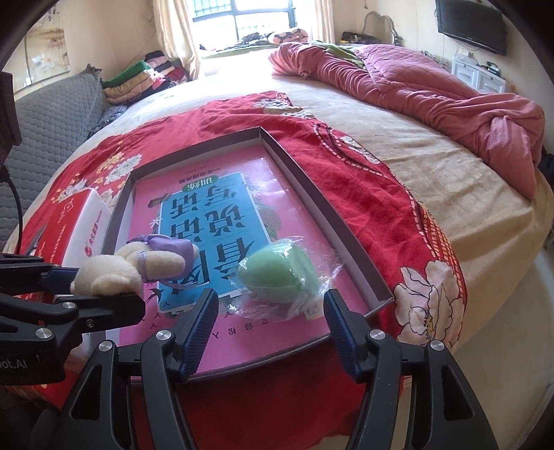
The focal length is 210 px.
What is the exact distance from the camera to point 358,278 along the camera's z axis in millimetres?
154

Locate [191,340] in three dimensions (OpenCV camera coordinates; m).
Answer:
(-0.033, 0.042, 0.076)

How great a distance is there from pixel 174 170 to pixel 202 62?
2576mm

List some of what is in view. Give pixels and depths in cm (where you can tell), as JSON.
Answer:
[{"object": "green sponge", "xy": [277, 270], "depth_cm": 13.3}, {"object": "crumpled pink quilt", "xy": [433, 93]}, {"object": "pink book", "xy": [222, 163], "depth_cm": 29.5}, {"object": "grey sofa", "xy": [52, 114]}, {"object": "box", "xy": [260, 130], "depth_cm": 30.5}]

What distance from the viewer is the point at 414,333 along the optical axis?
12.2cm

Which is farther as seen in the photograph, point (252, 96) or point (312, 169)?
point (252, 96)

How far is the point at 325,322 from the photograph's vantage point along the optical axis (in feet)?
0.466

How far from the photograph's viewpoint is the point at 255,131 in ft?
1.004

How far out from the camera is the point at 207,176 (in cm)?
27.9

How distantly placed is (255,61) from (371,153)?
2.815m

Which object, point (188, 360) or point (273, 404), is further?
point (273, 404)

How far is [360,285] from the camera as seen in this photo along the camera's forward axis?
153 mm

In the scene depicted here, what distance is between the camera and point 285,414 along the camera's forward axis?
0.108 metres

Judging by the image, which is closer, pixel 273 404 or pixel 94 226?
pixel 273 404

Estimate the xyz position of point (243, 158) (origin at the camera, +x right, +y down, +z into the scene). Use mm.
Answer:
(-43, -115, 296)

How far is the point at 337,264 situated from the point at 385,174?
0.472 ft

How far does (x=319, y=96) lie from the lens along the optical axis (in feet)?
1.751

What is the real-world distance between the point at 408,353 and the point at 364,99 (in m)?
0.652
